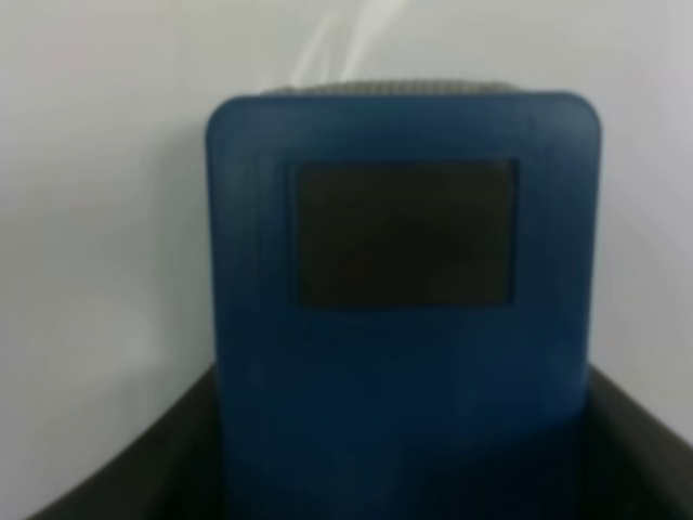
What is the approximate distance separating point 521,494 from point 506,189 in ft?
0.14

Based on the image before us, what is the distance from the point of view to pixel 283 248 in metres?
0.09

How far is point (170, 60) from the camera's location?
13.4 centimetres

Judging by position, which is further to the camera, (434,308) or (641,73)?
(641,73)

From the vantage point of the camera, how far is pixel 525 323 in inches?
3.46

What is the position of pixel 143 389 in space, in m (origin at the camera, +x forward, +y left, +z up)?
(0.144, 0.046, -0.027)

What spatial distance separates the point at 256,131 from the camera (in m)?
0.08

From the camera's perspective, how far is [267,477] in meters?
0.09

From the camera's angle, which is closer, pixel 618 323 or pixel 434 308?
pixel 434 308

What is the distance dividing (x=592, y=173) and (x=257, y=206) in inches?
1.70

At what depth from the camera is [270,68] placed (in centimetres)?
13.4

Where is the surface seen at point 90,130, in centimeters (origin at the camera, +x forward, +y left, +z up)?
(13.6, 5.4, 2.7)

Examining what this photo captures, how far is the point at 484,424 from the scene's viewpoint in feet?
0.30

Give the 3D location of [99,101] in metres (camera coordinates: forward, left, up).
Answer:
(0.135, 0.052, 0.033)

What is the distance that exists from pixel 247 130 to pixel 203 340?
0.233 feet

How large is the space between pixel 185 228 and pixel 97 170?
0.02m

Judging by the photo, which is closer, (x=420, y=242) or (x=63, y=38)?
(x=420, y=242)

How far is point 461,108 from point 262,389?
0.04m

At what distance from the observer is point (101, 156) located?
13.7cm

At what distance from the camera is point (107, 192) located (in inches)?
5.42
